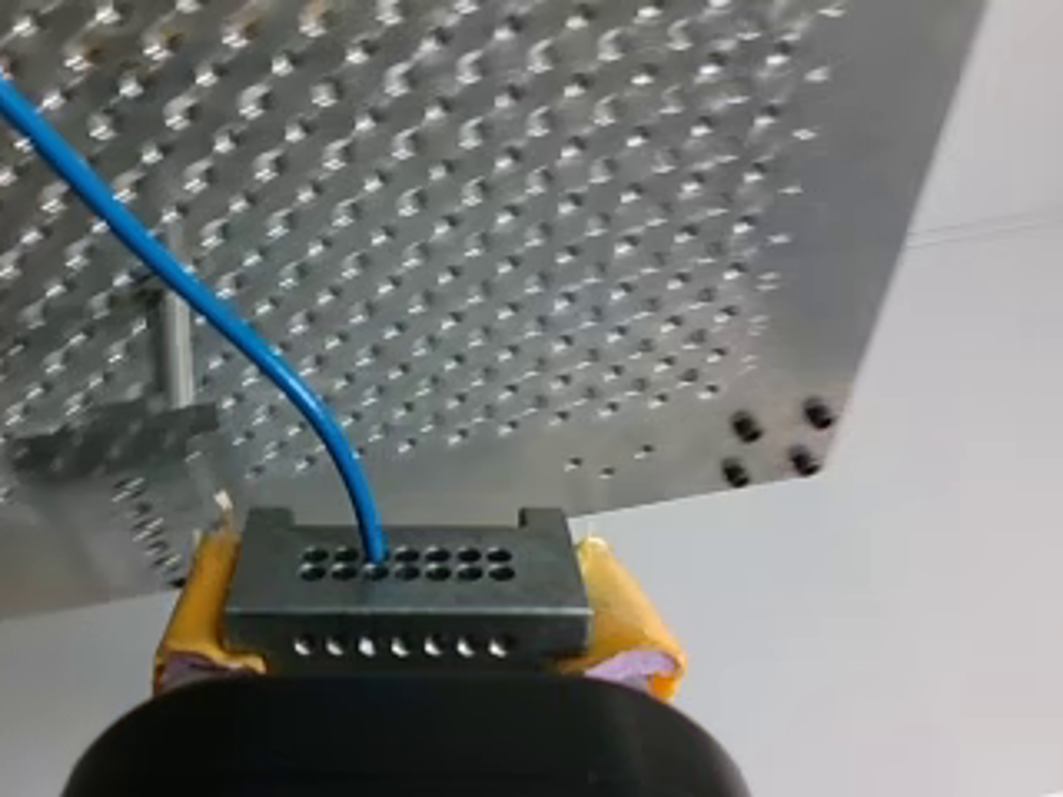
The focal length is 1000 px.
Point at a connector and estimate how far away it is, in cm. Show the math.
Location: (406, 586)
Edge pixels: (227, 591), (586, 591)
Span in pixels = 586 - 227 = 359 px
Actual span ≈ 4.1 cm
Distance = focal length × actual span / span in pixels = 1000 × 4.1 / 359 = 11.4 cm
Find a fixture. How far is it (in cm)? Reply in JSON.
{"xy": [114, 446], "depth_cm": 35.7}
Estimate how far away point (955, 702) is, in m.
0.552
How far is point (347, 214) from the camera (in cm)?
30.5
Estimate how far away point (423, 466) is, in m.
0.395
